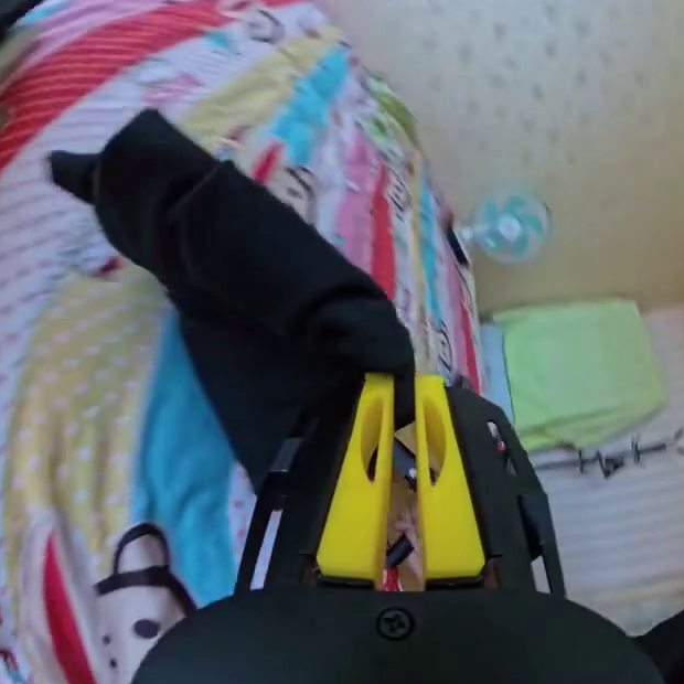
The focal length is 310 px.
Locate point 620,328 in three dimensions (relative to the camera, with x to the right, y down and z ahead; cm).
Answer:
(179.3, -15.2, 148.8)

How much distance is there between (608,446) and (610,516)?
1.588 ft

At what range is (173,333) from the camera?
286mm

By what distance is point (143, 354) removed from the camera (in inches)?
10.13

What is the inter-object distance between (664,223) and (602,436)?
1.395 meters

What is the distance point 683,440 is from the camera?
44.15 inches

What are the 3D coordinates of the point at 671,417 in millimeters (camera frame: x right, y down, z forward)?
(2147, 440, 1225)

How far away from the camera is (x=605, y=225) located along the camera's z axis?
1.234m

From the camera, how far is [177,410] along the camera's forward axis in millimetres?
272

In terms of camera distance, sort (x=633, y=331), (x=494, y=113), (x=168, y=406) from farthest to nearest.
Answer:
1. (x=633, y=331)
2. (x=494, y=113)
3. (x=168, y=406)

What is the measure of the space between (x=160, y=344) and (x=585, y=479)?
2.248 meters

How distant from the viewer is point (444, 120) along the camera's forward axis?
1078mm

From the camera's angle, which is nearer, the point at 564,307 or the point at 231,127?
the point at 231,127

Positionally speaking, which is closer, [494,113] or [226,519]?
[226,519]

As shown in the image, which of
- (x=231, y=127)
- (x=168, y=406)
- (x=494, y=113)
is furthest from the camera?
(x=494, y=113)

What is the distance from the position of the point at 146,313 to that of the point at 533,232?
1391 millimetres

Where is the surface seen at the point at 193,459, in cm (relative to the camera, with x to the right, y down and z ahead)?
(-14.6, 10.5, 27.0)

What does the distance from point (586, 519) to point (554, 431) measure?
66.4 centimetres

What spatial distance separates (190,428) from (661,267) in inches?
96.78

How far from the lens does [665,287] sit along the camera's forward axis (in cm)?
136.4

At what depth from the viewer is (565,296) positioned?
169.5 centimetres

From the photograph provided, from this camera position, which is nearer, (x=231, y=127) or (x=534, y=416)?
(x=231, y=127)

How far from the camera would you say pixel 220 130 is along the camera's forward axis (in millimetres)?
369
